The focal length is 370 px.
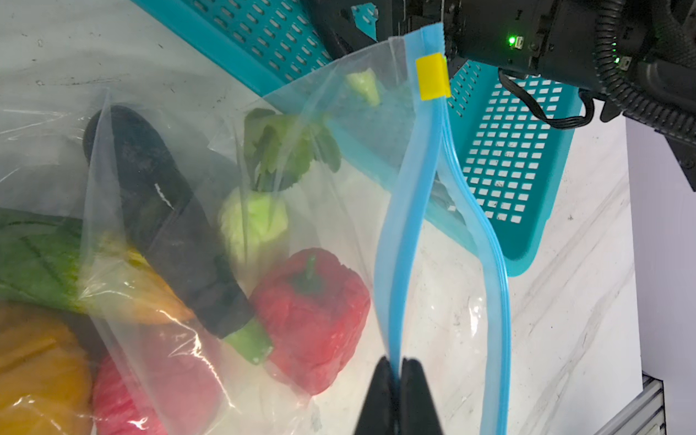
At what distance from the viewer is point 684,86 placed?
0.461ft

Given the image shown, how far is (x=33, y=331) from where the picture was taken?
0.211 meters

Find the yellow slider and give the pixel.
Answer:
(433, 76)

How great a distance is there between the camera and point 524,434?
1.505 ft

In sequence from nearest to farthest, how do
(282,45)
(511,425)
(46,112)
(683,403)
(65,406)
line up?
(65,406) → (46,112) → (282,45) → (511,425) → (683,403)

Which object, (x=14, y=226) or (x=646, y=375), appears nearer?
(x=14, y=226)

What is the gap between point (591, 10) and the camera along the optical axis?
0.167 m

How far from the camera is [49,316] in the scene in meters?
0.219

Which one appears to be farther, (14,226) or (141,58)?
(141,58)

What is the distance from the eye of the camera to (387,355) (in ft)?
0.308

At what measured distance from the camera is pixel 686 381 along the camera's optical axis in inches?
23.97

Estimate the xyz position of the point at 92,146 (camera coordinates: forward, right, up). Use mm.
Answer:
(243, -150, 42)

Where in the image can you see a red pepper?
(309, 316)

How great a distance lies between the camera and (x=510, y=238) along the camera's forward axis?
30.7 cm

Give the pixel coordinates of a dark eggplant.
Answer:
(168, 219)

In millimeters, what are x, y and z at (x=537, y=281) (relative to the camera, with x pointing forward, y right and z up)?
(463, 247, -77)

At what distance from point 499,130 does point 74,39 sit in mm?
354

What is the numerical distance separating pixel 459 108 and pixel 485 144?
0.049 metres

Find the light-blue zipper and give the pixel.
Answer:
(408,214)

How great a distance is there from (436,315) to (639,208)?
513mm

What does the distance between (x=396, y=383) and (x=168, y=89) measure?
25.1 centimetres
